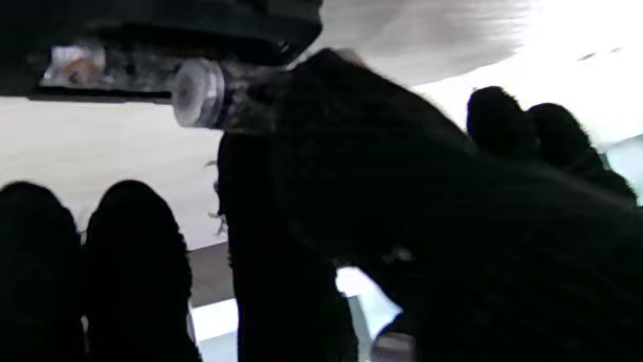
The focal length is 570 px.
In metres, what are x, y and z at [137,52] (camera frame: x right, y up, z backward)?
(-0.030, 0.021, -0.091)

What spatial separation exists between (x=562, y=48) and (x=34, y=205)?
0.214 m

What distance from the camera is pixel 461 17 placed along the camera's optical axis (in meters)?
0.168

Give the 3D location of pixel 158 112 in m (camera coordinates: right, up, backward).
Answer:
(-0.046, 0.020, -0.158)

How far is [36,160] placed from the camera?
0.154m

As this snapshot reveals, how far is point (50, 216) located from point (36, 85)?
0.070 ft

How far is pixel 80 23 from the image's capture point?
0.075 meters

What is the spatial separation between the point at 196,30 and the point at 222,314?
402 millimetres

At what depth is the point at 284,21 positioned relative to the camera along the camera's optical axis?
102 mm

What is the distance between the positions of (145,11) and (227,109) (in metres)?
0.019

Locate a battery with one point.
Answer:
(202,96)

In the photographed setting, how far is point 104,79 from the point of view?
0.090 m

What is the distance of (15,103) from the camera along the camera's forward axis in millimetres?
118

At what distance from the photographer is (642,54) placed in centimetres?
30.5

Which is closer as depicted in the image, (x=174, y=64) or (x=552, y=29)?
(x=174, y=64)

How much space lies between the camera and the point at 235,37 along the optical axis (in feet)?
0.327
